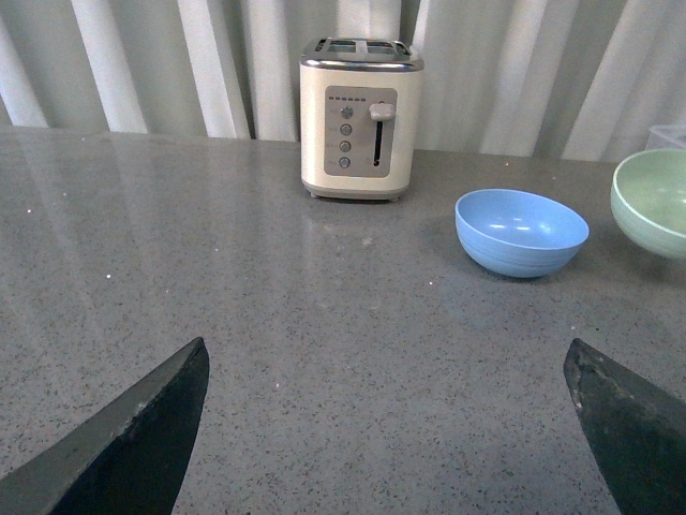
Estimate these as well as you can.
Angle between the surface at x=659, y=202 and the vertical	29 degrees
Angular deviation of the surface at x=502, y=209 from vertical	21 degrees
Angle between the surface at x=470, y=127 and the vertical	1 degree
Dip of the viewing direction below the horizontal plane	32 degrees
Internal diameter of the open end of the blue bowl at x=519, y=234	5.1 in
